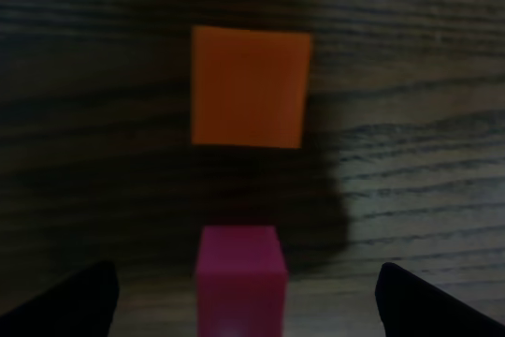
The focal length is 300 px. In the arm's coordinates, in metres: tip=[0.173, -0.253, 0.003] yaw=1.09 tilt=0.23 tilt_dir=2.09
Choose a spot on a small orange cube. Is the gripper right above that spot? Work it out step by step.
Small orange cube: at (251, 62)
Going straight down, the gripper lands at: (243, 281)
Error right in the image ≈ 0.001 m
Error up in the image ≈ 0.065 m
Image right, in the arm's axes = (cos(yaw), sin(yaw)) = (cos(1.09), sin(1.09)) = (0.462, 0.887)
Image up, in the arm's axes = (-sin(yaw), cos(yaw)) = (-0.887, 0.462)
Move = error right × image right + error up × image up = 0.001 × (0.462, 0.887) + 0.065 × (-0.887, 0.462) = (-0.057, 0.031) m
New position = tip + move = (0.173, -0.253) + (-0.057, 0.031) = (0.116, -0.222) m
Distance to move = √((-0.057)² + 0.031²) = 0.065 m
Lined up (within 0.02 m)? 0.065 ≥ 0.02, so no
